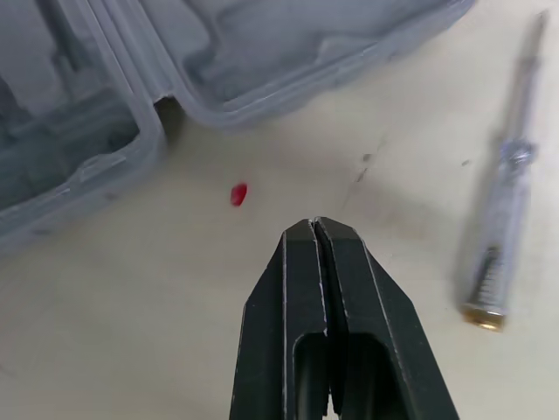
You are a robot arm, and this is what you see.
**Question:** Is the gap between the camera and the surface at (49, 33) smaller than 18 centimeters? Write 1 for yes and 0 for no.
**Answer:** 1

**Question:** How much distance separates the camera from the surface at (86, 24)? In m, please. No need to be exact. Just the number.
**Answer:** 0.13

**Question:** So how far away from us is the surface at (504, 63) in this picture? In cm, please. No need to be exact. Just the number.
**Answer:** 14

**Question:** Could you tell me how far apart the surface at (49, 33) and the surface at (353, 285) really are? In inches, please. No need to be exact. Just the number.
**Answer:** 6

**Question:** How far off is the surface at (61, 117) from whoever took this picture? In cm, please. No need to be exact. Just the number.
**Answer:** 12

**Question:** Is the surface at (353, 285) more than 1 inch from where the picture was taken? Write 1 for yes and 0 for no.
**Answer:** 1

